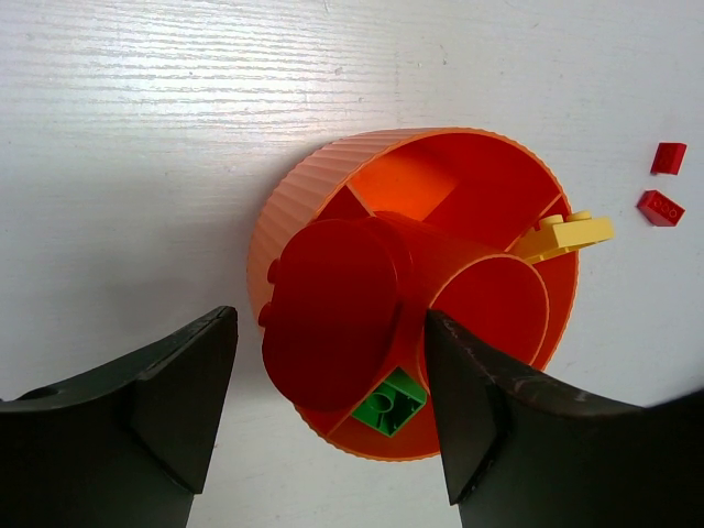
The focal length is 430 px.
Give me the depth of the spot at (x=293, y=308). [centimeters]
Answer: 14.1cm.
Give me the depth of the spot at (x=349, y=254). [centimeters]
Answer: 13.6cm.
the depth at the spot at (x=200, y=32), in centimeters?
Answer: 20.3cm.
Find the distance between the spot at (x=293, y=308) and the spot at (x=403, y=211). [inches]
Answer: 5.0in.
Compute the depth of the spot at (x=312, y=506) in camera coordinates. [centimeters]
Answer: 30.9cm.
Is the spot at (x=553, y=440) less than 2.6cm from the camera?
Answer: No.
